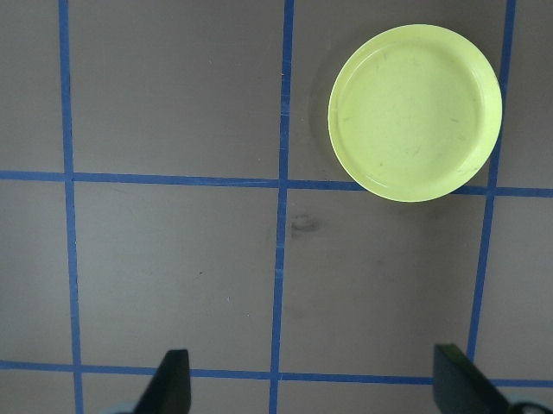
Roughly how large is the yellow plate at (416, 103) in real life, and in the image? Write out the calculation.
Real size ≈ 18.5 cm
Edges: (415, 25), (415, 200)
Size in the image = 200 - 25 = 175 px
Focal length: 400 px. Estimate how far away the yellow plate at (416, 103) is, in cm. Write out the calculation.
Distance = focal length * real size / size in the image = 400 * 18.5 / 175 = 42.3 cm
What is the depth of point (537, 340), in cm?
48.6
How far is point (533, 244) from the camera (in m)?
0.467
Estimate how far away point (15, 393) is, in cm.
50.3
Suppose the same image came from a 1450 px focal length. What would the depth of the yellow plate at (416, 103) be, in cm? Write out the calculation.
Distance = focal length * real size / size in the image = 1450 * 18.5 / 175 = 153.3 cm
